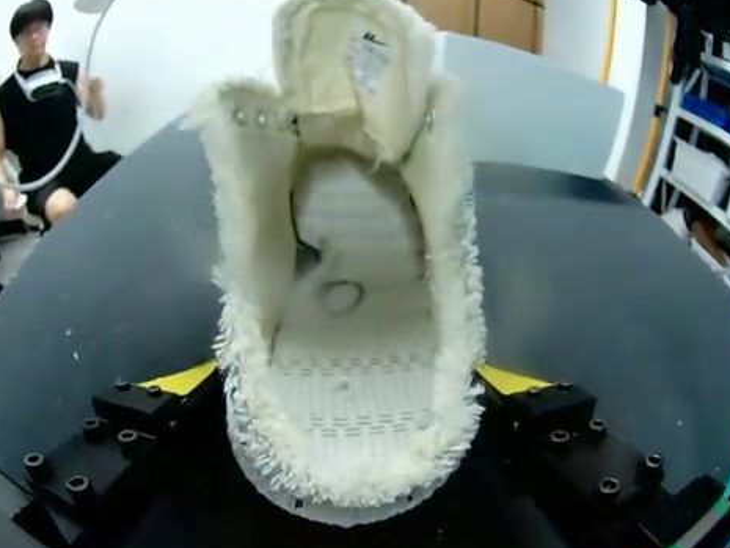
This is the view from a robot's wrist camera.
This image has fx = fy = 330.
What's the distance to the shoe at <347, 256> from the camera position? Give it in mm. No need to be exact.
174
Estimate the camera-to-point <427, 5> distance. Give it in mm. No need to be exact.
1043
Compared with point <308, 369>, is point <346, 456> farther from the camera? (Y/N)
N
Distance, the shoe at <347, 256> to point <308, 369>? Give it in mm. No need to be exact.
74
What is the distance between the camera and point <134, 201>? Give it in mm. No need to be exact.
222
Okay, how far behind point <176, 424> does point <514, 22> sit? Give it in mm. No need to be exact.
1043
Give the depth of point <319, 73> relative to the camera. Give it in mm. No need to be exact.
144
